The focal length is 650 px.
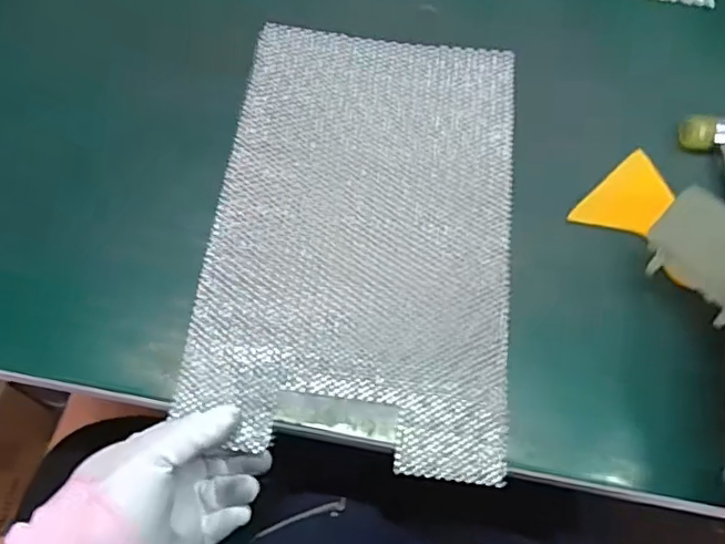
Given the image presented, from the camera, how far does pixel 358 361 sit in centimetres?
40.9

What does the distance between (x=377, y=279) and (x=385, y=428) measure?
0.098m

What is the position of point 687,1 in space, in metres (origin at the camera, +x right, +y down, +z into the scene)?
(0.281, -0.234, 0.563)

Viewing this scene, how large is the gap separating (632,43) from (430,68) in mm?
185

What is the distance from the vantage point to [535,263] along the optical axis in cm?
45.2

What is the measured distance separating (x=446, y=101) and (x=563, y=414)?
24.8 cm

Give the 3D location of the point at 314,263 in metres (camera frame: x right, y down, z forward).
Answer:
(-0.033, -0.006, 0.436)

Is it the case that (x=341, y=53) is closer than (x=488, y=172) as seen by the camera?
No

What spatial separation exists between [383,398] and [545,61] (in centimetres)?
32.2

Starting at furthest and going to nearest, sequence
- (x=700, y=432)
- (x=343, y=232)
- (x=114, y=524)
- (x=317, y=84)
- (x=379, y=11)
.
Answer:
(x=379, y=11) → (x=317, y=84) → (x=343, y=232) → (x=700, y=432) → (x=114, y=524)

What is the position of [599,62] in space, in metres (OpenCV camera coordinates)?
(0.199, -0.176, 0.546)

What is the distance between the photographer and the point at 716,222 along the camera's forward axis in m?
0.401

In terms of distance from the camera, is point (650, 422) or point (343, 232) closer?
point (650, 422)

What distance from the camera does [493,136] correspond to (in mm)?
483

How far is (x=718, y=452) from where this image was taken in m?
0.374

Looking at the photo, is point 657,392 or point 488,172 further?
point 488,172

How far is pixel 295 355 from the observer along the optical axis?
409mm

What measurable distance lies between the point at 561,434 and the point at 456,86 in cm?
27.1

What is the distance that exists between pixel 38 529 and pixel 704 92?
558mm

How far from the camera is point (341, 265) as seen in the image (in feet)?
1.435

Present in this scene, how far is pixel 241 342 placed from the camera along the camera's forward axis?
410 mm

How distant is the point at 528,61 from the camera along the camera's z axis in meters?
0.541

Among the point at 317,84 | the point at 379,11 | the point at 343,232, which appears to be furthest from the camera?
the point at 379,11
